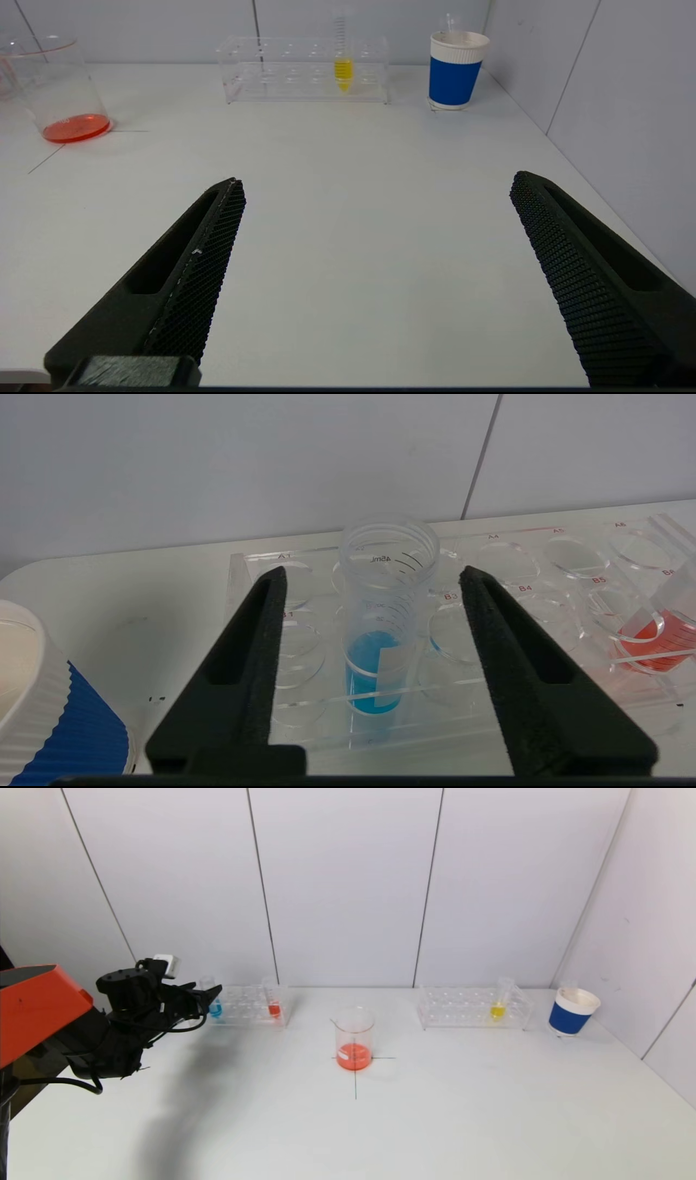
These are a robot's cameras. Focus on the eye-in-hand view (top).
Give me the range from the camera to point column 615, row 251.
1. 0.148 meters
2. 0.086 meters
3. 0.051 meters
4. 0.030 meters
2

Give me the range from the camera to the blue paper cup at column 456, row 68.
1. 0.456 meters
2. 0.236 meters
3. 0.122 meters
1

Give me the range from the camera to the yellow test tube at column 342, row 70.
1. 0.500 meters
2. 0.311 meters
1

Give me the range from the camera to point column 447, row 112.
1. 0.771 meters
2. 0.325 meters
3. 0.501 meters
3

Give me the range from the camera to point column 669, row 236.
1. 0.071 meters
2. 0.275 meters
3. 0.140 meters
2

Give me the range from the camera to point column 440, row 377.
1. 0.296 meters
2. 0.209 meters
2

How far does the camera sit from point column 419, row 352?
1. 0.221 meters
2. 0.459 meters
1

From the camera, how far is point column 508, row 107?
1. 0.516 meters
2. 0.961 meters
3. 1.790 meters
1

